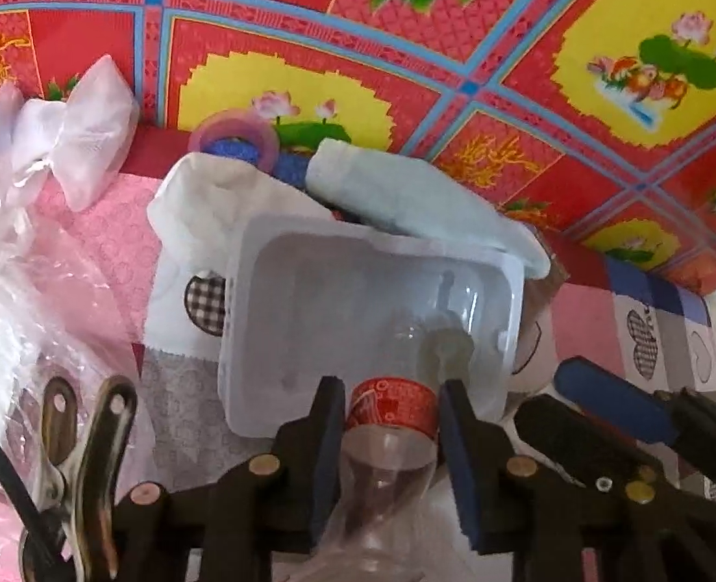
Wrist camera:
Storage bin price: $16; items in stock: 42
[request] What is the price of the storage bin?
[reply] $16
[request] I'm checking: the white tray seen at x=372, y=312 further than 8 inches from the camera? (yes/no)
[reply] no
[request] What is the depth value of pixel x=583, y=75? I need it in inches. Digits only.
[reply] 5.7
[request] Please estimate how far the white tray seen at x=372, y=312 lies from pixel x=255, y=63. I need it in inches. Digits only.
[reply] 4.8
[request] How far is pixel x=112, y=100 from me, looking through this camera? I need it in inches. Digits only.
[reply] 5.5
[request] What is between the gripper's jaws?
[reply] A clear bottle with a red cap
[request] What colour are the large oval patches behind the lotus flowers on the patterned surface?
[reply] Yellow
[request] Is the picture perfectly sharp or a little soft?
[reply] A little soft
